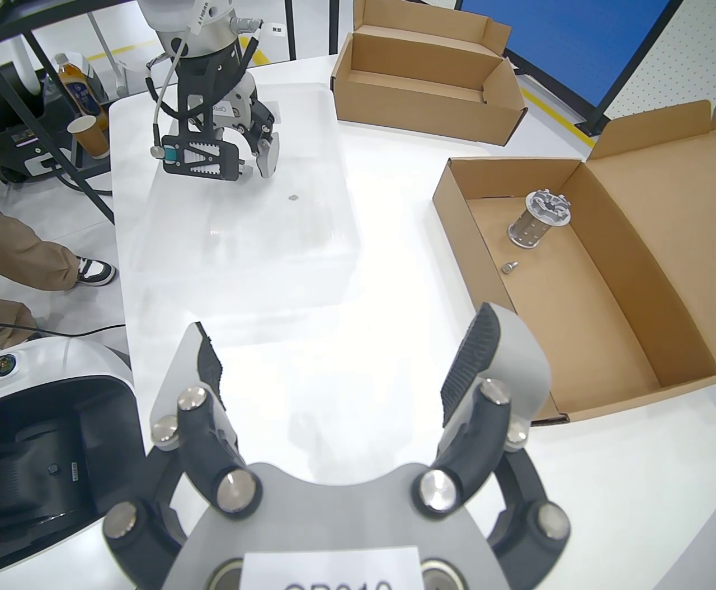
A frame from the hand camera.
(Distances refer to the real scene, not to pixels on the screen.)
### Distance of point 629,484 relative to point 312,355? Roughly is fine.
35 centimeters

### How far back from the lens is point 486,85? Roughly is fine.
54 centimeters

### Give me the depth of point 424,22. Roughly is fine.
61 centimeters

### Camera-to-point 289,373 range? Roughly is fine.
27 centimeters

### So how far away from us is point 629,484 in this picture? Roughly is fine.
24 centimeters

